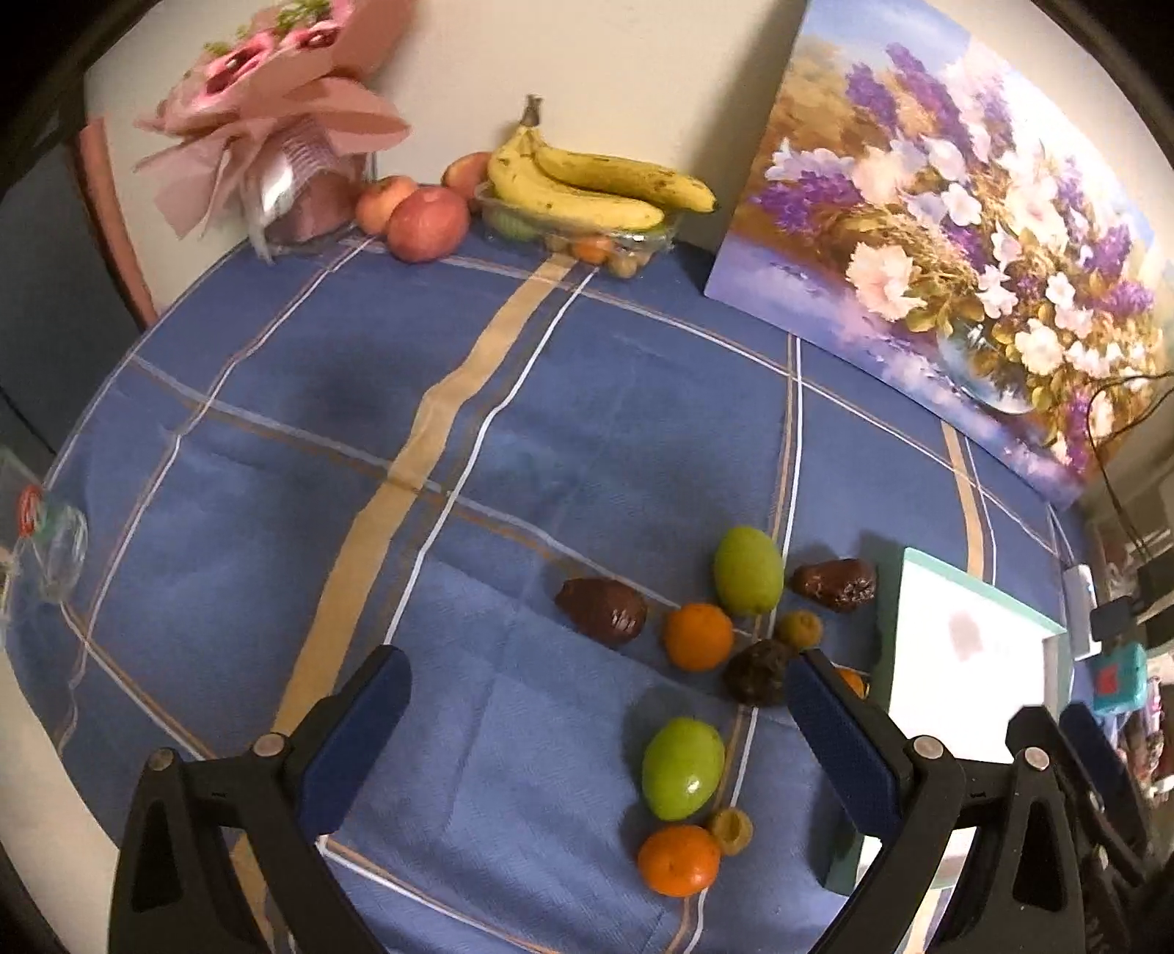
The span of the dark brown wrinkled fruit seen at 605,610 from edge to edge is 29 millimeters.
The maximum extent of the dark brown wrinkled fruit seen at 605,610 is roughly 43 millimeters.
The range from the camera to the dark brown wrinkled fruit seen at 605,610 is 206 millimeters.
